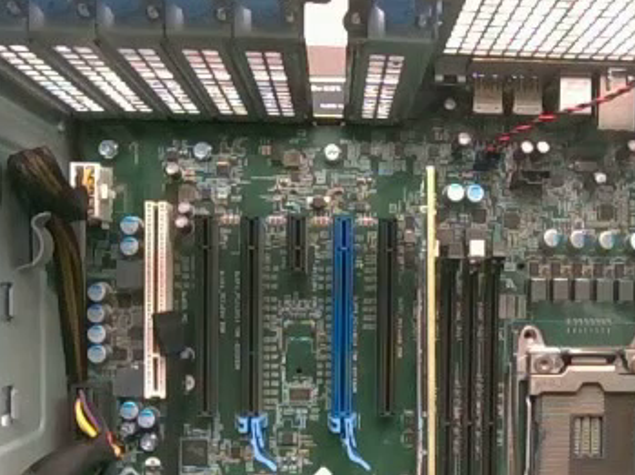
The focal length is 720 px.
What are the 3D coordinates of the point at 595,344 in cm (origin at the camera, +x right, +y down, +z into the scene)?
(13.1, 5.0, 32.3)

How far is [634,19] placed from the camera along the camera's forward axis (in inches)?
9.99

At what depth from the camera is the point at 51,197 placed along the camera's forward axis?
27.2cm

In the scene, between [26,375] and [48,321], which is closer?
[26,375]

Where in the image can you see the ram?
[432,353]

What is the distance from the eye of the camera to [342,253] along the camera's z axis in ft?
1.057

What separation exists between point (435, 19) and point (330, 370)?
164 millimetres

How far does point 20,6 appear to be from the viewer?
229 millimetres

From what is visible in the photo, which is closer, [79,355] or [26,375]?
[26,375]

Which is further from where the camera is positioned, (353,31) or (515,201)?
(515,201)

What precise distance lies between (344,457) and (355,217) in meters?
0.111

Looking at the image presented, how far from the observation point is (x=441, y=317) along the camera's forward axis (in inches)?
12.81

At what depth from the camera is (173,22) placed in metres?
0.229

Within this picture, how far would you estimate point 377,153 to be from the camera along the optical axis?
33.5 cm

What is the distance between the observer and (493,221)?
1.083 feet

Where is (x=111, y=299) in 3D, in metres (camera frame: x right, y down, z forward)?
(-0.092, 0.028, 0.332)

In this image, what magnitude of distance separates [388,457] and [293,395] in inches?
2.07

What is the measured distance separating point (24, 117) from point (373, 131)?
0.144m
